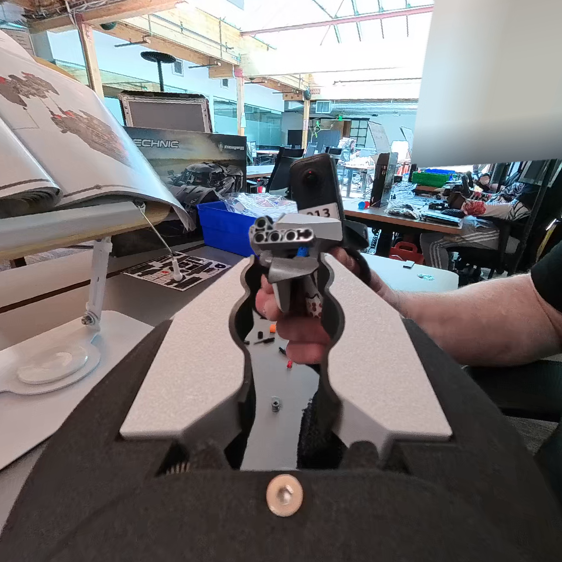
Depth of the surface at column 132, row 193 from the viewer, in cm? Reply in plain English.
The surface at column 132, row 193 is at a depth of 31.0cm.
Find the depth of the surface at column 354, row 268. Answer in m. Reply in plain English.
Looking through the camera, the surface at column 354, row 268 is about 0.225m away.
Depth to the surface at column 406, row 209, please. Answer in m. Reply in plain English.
Along the camera's viewing axis, the surface at column 406, row 209 is 1.761m out.
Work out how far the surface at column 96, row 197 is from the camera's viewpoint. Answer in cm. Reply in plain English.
The distance from the camera to the surface at column 96, row 197 is 29.5cm.
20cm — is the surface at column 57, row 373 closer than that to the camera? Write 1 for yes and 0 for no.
0
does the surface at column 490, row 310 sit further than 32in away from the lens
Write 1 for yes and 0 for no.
0
